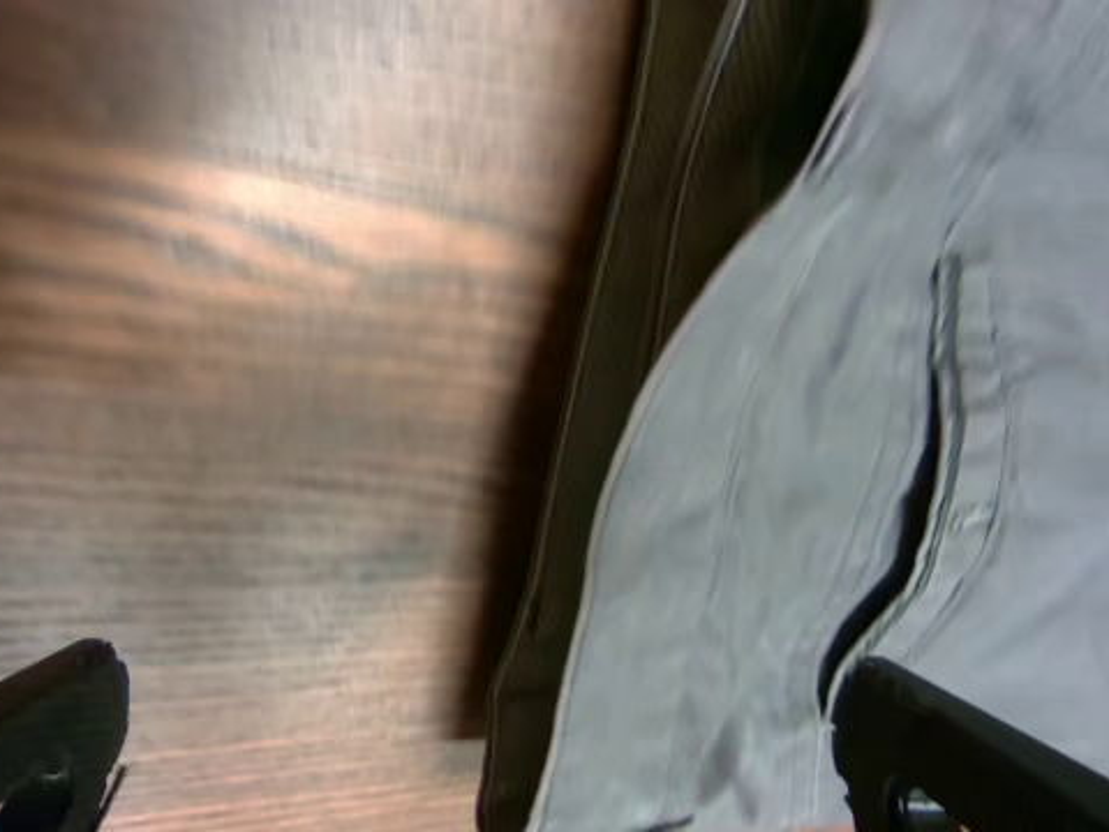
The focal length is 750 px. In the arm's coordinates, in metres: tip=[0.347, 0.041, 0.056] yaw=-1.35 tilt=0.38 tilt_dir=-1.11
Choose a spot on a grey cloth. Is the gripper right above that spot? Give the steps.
Grey cloth: at (973, 276)
Spot straight below the gripper: (361, 470)
Offset right in the picture ≈ 0.162 m
Offset up in the picture ≈ 0.031 m
Picture right, in the arm's axes = (cos(yaw), sin(yaw)) = (cos(-1.35), sin(-1.35)) = (0.219, -0.976)
Picture up, in the arm's axes = (-sin(yaw), cos(yaw)) = (0.976, 0.219)
Move = offset right × picture right + offset up × picture up = 0.162 × (0.219, -0.976) + 0.031 × (0.976, 0.219) = (0.066, -0.151) m
Goal = tip + move = (0.347, 0.041) + (0.066, -0.151) = (0.413, -0.110) m
Length of the move = √(0.066² + (-0.151)²) = 0.165 m
Lined up (within 0.02 m)? 0.165 ≥ 0.02, so no
